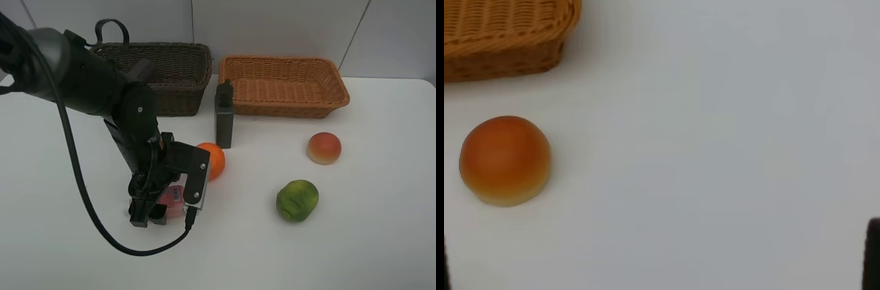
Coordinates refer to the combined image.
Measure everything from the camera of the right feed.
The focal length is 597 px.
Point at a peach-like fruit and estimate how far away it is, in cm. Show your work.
Pixel: (505, 161)
Edge pixels: (459, 161), (551, 161)
Apparent size = 551 - 459 = 92 px
Real size ≈ 6.6 cm
Distance from the camera = focal length * real size / apparent size = 597 * 6.6 / 92 = 42.8 cm
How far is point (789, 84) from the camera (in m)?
0.508
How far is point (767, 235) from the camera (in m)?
0.414
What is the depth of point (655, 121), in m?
0.492
